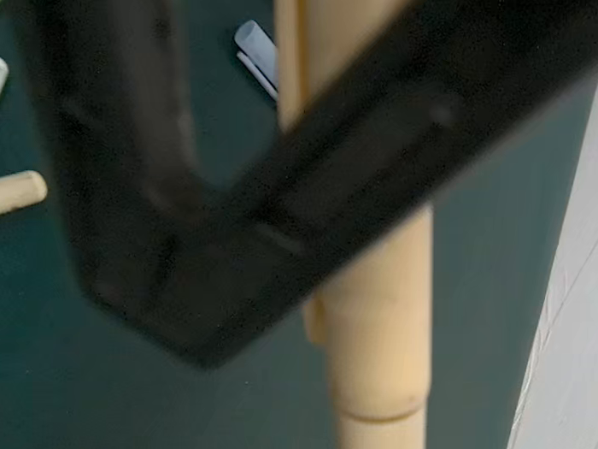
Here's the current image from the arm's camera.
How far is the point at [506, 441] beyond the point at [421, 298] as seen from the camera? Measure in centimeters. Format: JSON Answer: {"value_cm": 48}
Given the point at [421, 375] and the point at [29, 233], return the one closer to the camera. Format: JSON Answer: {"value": "point at [421, 375]"}
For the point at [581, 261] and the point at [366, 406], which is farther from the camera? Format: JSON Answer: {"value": "point at [581, 261]"}
